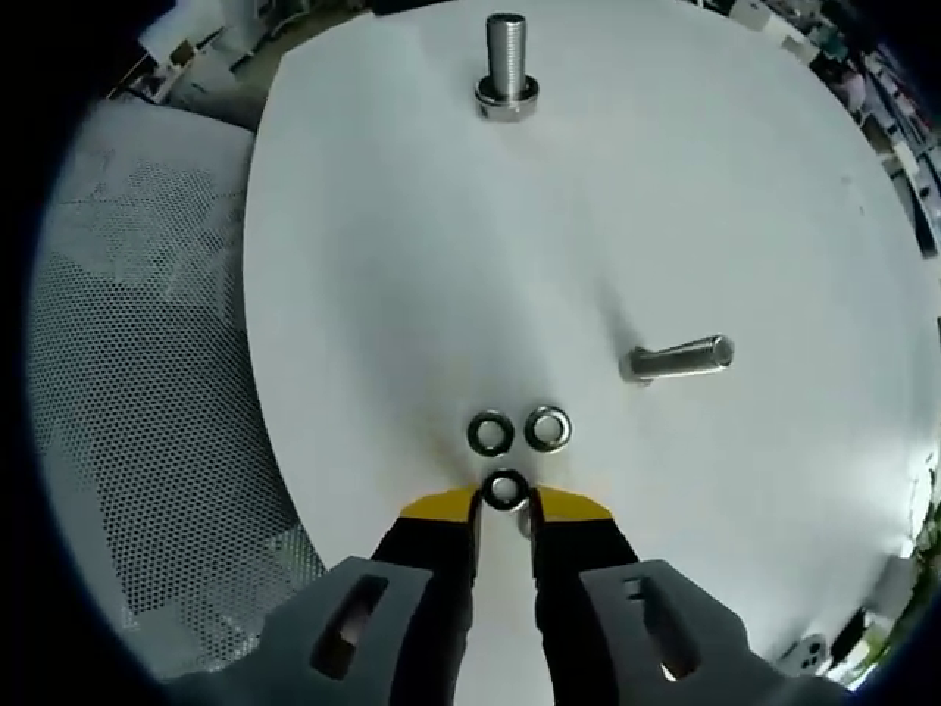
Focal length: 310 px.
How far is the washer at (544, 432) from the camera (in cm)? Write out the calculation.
Physical size ≈ 1.8 cm
Edges: (531, 446), (563, 414)
Size in pixels = √((563 - 531)² + (446 - 414)²) = 45 px
Depth = focal length · physical size / size in pixels = 310 · 1.8 / 45 = 12.4 cm
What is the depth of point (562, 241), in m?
0.131
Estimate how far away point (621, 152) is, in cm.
13.5
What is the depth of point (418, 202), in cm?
13.6
